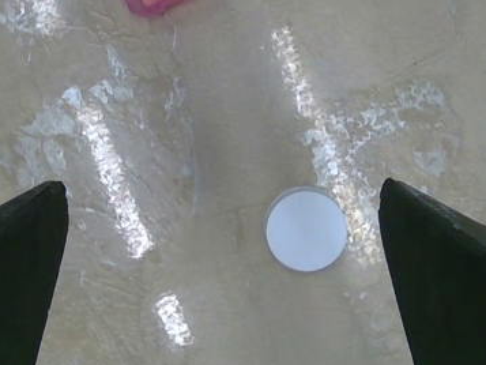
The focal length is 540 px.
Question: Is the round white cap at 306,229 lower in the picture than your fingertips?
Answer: Yes.

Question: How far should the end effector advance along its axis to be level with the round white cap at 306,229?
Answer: 4.4 centimeters.

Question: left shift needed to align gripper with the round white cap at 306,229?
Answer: No.

